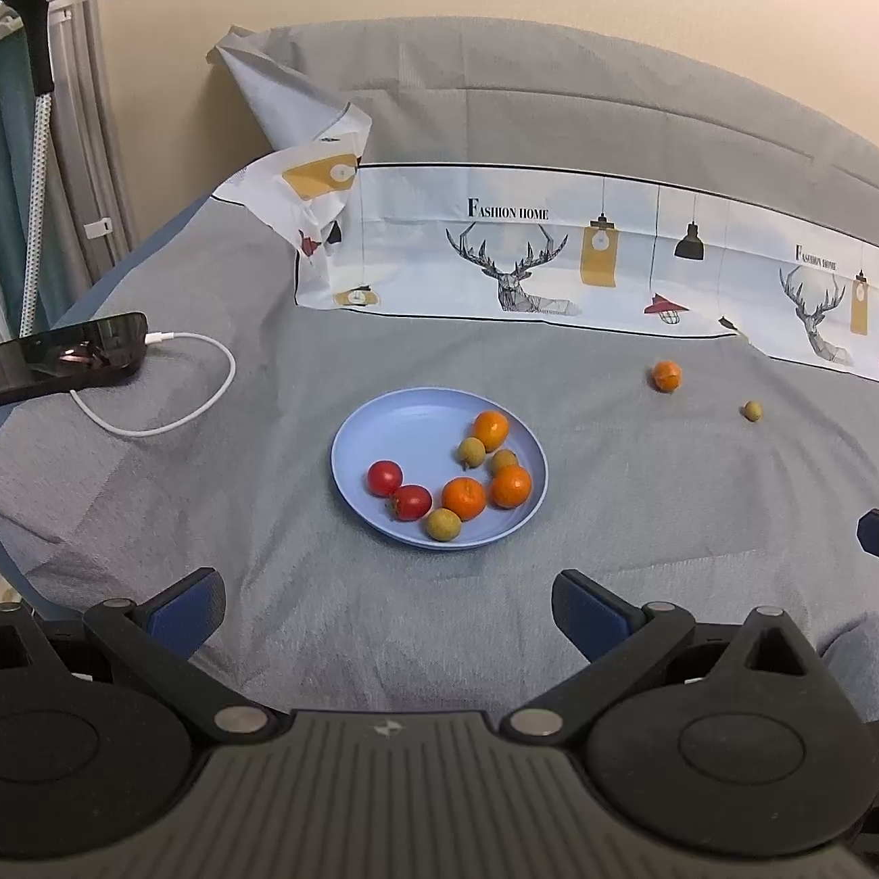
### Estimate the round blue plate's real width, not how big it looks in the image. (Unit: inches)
7.7 inches

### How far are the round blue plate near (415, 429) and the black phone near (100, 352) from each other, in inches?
11.9 inches

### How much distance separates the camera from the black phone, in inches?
12.4 inches

